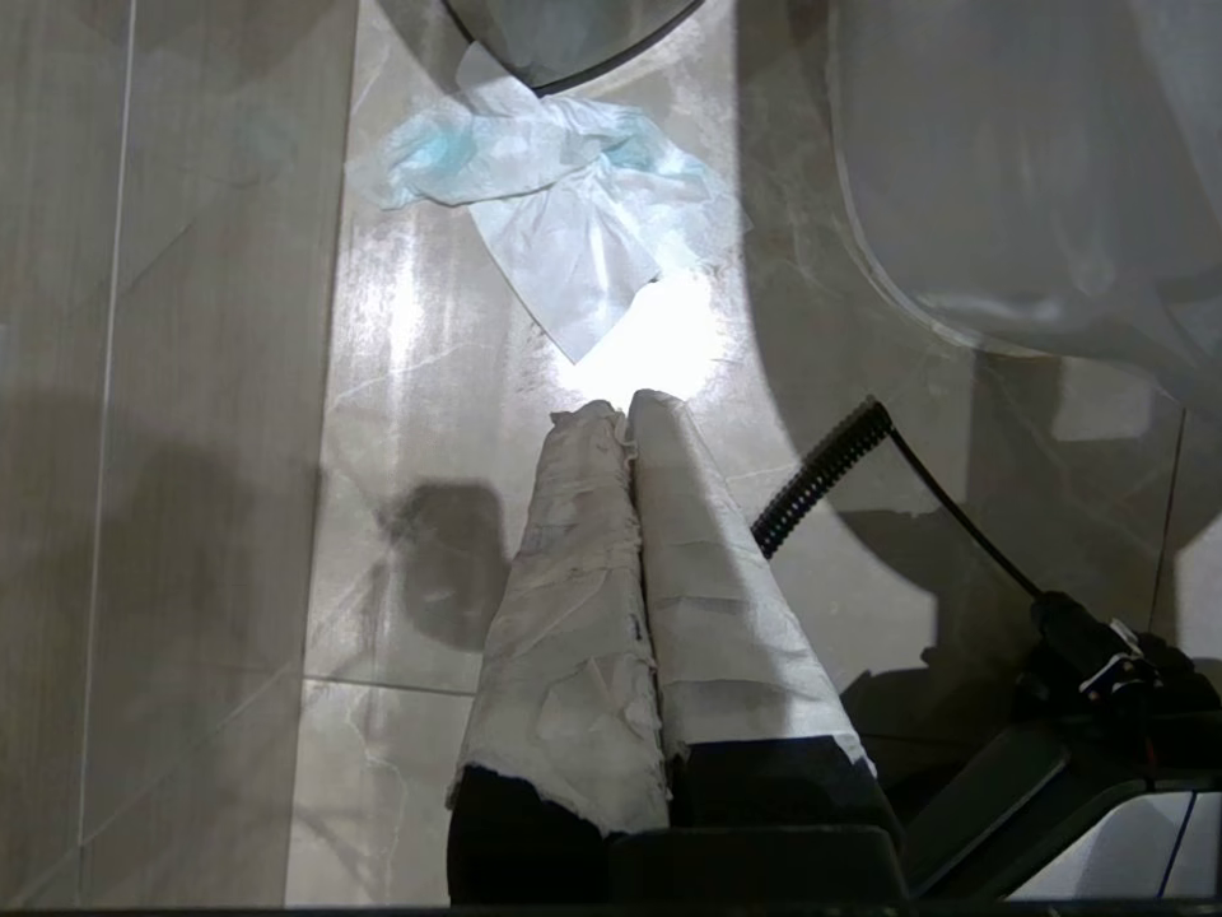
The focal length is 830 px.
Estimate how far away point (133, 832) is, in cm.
37.7
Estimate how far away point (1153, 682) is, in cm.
43.1
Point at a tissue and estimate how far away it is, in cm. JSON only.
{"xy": [601, 208], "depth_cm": 58.1}
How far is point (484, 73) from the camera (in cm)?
55.9
